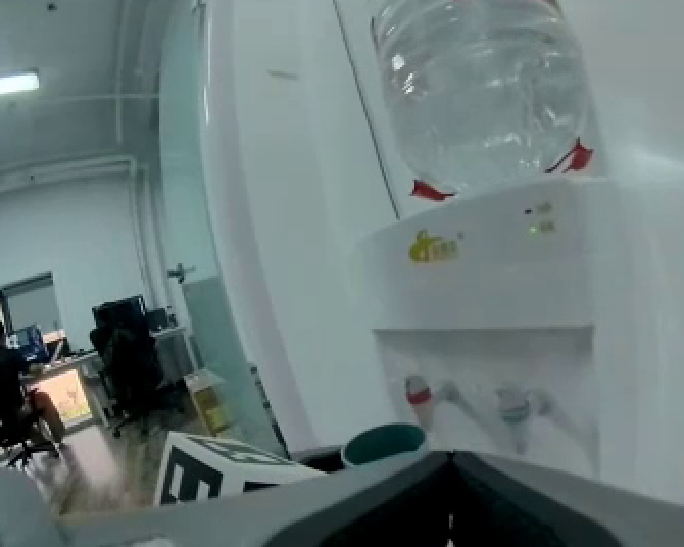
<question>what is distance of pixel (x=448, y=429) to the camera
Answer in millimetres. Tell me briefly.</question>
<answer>330 millimetres from the camera.</answer>
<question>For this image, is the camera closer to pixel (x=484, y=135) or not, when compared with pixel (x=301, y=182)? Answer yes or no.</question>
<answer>Yes.</answer>
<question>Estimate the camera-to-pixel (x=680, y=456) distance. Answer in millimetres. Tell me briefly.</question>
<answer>230 millimetres.</answer>
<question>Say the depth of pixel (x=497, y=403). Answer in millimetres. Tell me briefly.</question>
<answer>About 265 millimetres from the camera.</answer>
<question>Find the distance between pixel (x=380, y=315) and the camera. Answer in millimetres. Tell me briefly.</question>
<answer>334 millimetres or so.</answer>
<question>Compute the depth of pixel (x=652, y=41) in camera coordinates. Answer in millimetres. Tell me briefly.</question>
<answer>Roughly 223 millimetres from the viewpoint.</answer>
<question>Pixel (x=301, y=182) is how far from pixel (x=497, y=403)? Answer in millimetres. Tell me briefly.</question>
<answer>It comes to 764 millimetres.</answer>
